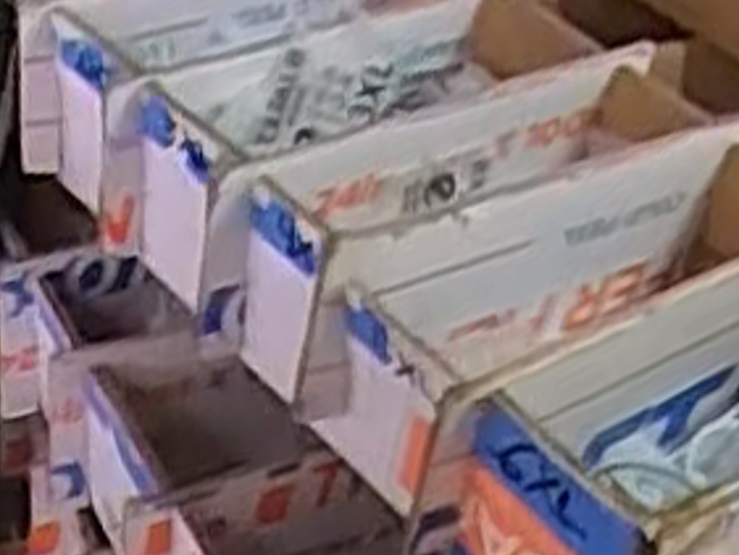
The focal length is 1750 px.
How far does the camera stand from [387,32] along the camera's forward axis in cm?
66.4

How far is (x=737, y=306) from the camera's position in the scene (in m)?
0.543

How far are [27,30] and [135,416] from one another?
14.7 cm

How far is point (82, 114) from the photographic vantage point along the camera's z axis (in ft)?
2.152

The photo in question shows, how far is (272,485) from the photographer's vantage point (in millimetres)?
565

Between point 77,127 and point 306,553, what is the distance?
0.187m

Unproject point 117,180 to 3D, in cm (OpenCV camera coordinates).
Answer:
(-8.8, -3.4, 60.6)

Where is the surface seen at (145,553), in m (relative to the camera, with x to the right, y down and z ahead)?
(-0.071, 0.088, 0.551)

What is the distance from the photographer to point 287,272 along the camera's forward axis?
1.883ft

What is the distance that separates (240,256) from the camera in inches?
22.38

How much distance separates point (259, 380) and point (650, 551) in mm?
217

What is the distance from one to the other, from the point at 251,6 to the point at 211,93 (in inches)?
3.67

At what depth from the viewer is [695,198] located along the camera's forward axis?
60.1 centimetres

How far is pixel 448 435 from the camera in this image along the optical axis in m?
0.484

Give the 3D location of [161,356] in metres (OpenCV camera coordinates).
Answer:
(-0.072, 0.027, 0.603)

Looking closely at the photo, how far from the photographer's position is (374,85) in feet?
2.098
